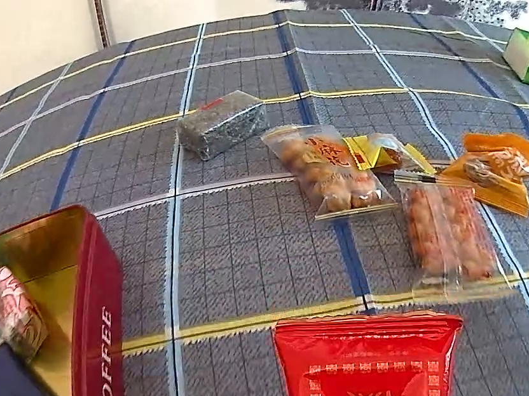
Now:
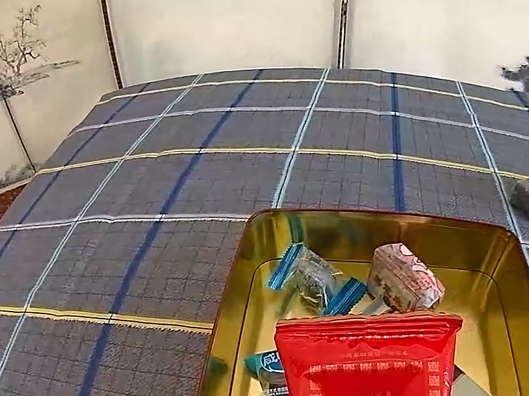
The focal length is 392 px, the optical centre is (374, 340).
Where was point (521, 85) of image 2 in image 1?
[300, 4]
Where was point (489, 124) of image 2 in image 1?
[212, 59]
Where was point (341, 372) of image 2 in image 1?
moved
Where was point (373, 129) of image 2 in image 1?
[75, 118]
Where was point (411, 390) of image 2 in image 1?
moved
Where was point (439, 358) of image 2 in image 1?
moved
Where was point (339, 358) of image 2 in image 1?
moved
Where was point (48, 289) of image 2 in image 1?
out of view
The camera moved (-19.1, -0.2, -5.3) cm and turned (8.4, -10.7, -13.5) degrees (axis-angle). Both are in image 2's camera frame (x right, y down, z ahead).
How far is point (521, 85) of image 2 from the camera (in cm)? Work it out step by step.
Same point in image 1: (300, 4)
Lens distortion: too large to triangulate
Depth by eye ≈ 63.0 cm
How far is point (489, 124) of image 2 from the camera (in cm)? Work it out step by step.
Same point in image 1: (212, 59)
Lens distortion: too large to triangulate
Depth by eye ≈ 43.7 cm
